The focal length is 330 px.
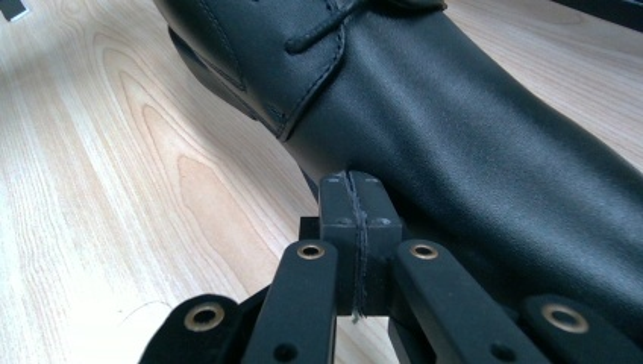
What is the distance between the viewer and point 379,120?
9.7cm

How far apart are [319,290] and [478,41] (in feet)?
0.629

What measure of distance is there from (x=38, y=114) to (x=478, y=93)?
29.3cm

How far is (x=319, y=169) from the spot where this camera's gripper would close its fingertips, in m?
0.018

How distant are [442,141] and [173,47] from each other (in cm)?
23.1

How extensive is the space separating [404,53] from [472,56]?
2.3 centimetres

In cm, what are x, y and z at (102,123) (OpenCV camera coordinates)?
(-14.8, -3.9, 22.2)

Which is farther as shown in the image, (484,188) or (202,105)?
(202,105)

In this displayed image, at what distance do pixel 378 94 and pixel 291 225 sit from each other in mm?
84

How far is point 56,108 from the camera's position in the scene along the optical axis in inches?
9.45

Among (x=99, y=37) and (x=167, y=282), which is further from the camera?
(x=99, y=37)

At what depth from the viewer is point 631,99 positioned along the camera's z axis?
15.7 centimetres

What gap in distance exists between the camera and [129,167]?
0.198m

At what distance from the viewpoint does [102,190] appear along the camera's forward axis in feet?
0.634

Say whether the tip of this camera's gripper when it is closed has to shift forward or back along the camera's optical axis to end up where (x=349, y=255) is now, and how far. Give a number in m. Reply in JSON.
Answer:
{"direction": "back", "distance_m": 0.033}

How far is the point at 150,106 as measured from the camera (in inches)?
8.68

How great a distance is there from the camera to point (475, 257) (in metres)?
0.088

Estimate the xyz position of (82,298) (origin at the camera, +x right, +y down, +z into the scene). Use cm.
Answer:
(-11.8, 5.8, 16.2)

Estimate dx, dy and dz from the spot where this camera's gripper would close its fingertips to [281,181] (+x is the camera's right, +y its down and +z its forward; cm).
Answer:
(-2.9, -0.7, 6.0)

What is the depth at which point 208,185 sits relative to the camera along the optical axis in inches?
7.08

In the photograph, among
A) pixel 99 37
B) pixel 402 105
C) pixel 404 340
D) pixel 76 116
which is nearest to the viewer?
pixel 404 340

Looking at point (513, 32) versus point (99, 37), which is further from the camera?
point (99, 37)

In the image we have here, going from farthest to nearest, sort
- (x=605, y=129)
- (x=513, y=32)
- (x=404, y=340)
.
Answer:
1. (x=513, y=32)
2. (x=605, y=129)
3. (x=404, y=340)

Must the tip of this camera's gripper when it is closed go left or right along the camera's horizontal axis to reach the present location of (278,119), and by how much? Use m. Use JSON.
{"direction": "left", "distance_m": 0.023}

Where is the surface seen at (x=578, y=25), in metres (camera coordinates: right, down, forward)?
(0.145, -0.088, 0.184)

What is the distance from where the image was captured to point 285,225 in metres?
0.160
